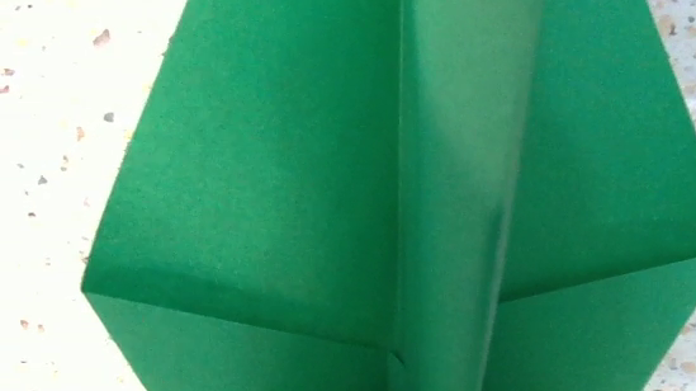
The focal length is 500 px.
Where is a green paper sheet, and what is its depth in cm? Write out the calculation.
Location: (353, 142)
Edges: (149, 97), (689, 312)
Apparent size = √((689 − 149)² + (312 − 97)²) = 581 px
True size ≈ 9.9 cm
Depth = focal length × true size ÷ apparent size = 500 × 9.9 ÷ 581 = 8.5 cm
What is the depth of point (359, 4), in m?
0.078
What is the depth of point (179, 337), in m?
0.085
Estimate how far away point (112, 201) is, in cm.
8.2
